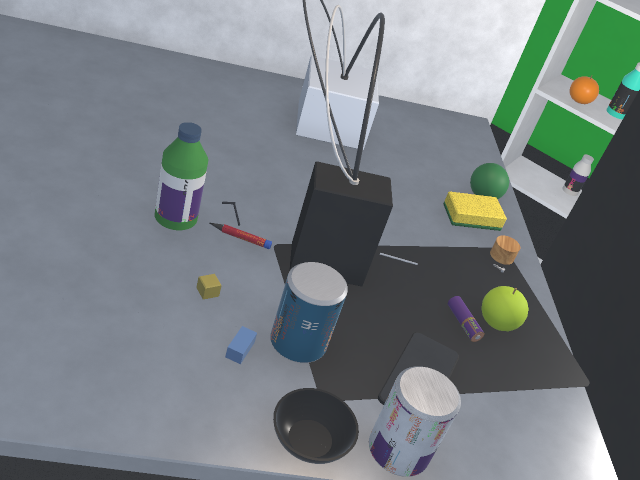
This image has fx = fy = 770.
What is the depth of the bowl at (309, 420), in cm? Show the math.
True size ~ 9.5 cm
Endpoints: (284, 395), (344, 455)
Size in the image = sqrt((344 - 284)**2 + (455 - 395)**2) = 85 px
Depth = focal length * true size / size in the image = 770 * 9.5 / 85 = 86.1 cm
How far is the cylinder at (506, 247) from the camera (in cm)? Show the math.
True size ~ 4.5 cm
Endpoints: (499, 262), (511, 238)
Size in the image = sqrt((511 - 499)**2 + (262 - 238)**2) = 27 px
Depth = focal length * true size / size in the image = 770 * 4.5 / 27 = 128.3 cm
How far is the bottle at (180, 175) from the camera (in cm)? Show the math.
True size ~ 6.1 cm
Endpoints: (160, 172), (204, 179)
Size in the image = sqrt((204 - 160)**2 + (179 - 172)**2) = 45 px
Depth = focal length * true size / size in the image = 770 * 6.1 / 45 = 104.4 cm
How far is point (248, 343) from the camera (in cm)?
93.6
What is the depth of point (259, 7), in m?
1.441
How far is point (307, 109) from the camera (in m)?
1.332
